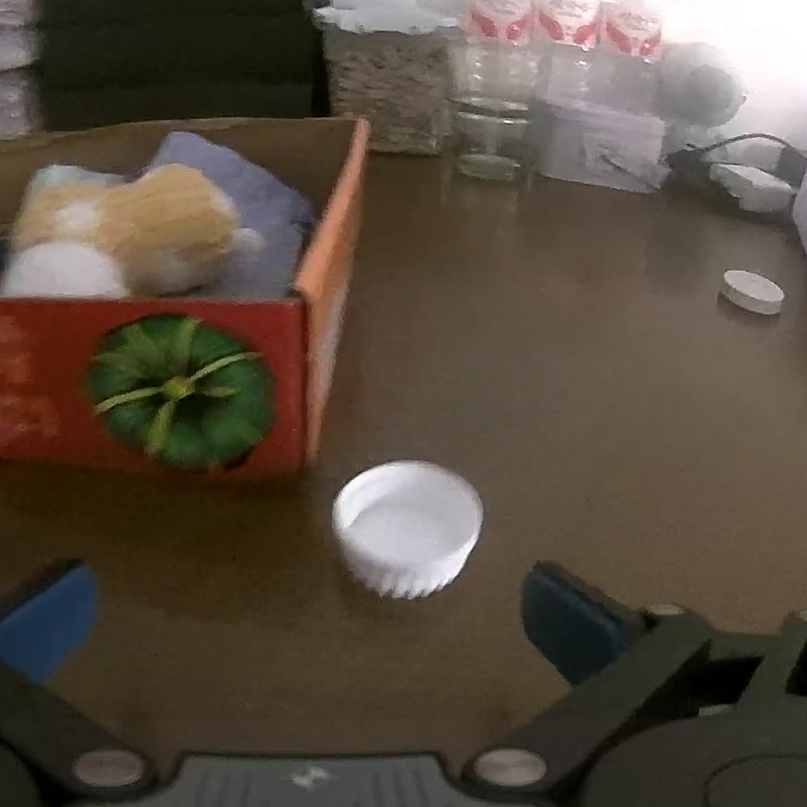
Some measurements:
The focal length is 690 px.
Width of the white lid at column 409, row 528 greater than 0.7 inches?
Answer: Yes
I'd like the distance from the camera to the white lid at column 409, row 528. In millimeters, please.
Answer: 193
